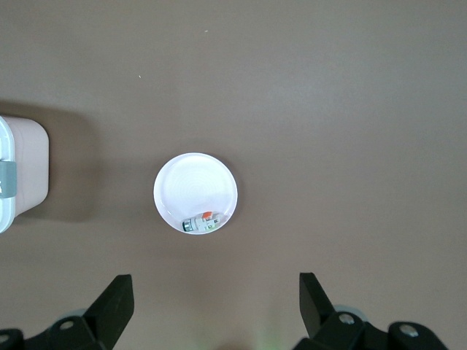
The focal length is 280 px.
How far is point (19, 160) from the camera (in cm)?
51.5
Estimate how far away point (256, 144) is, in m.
0.611
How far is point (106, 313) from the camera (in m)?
0.118
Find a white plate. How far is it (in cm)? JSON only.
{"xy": [193, 185], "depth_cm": 63.0}
